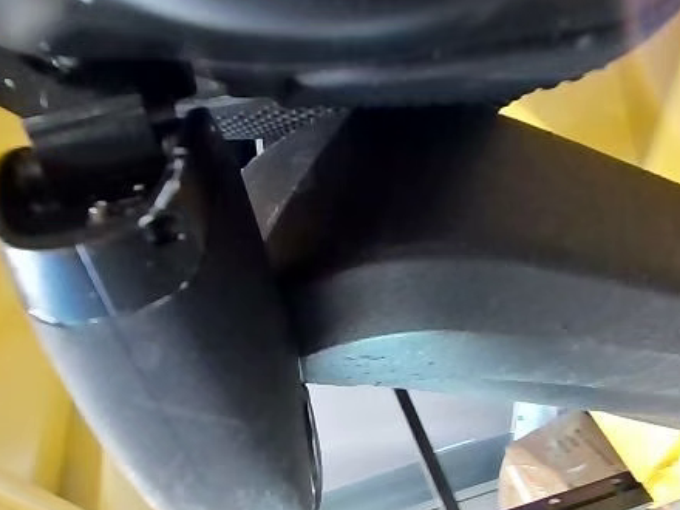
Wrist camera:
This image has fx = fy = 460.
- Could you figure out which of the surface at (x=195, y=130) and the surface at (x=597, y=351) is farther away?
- the surface at (x=597, y=351)
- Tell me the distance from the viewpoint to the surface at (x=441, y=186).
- about 90 mm
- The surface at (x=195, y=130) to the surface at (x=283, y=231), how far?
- about 32 mm
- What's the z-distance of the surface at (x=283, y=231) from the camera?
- about 91 mm
